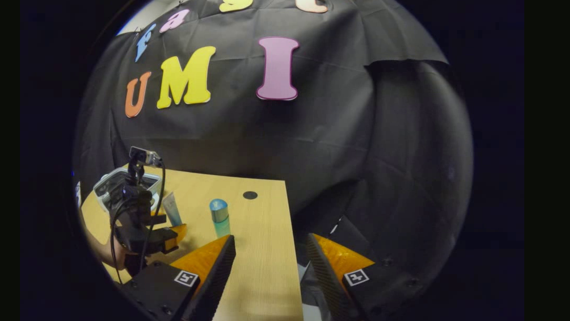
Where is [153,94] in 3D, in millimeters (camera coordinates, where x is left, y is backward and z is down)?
(636, -619, -397)

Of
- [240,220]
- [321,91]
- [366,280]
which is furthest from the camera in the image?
[321,91]

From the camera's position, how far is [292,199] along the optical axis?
851mm

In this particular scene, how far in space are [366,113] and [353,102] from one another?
89 mm

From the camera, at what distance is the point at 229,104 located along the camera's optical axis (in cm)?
67.2

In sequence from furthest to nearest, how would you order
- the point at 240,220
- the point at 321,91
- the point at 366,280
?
the point at 321,91 → the point at 240,220 → the point at 366,280

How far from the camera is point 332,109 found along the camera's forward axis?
2.349 feet

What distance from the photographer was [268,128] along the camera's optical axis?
721 millimetres

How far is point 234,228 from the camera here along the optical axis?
450mm

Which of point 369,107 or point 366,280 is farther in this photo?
point 369,107

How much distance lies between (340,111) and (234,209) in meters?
0.634

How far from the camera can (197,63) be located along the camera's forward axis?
600mm

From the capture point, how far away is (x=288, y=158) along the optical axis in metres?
0.774

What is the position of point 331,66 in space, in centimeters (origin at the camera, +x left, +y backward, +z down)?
(-21.5, -65.6, -48.2)

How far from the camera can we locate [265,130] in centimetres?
72.4

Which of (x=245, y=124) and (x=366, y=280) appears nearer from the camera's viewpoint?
(x=366, y=280)

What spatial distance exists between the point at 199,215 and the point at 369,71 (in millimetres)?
996

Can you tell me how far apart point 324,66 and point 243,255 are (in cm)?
84.4

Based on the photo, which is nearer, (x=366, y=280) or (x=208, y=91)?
(x=366, y=280)

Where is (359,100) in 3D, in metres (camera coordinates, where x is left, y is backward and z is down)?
(-0.345, -0.709, -0.318)

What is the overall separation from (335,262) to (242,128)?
698 millimetres

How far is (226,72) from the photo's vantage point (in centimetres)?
63.0

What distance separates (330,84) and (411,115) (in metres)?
0.374
